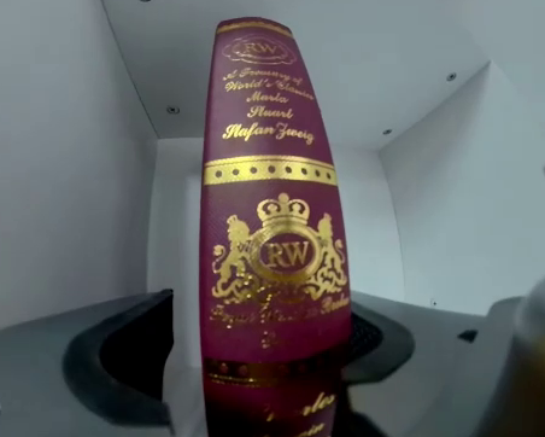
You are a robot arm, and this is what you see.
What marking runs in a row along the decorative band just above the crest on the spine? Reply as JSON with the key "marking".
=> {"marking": "dots"}
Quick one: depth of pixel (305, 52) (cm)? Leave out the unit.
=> 12.0
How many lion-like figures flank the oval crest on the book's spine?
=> Two
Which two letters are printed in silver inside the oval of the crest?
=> RW, but they're gold, not silver
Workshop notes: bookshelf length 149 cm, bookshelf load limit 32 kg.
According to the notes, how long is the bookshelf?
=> The bookshelf is 149 cm long.
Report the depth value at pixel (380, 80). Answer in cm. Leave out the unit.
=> 15.4
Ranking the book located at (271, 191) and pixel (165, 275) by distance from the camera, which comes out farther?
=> pixel (165, 275)
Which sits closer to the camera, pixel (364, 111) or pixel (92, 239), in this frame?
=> pixel (92, 239)
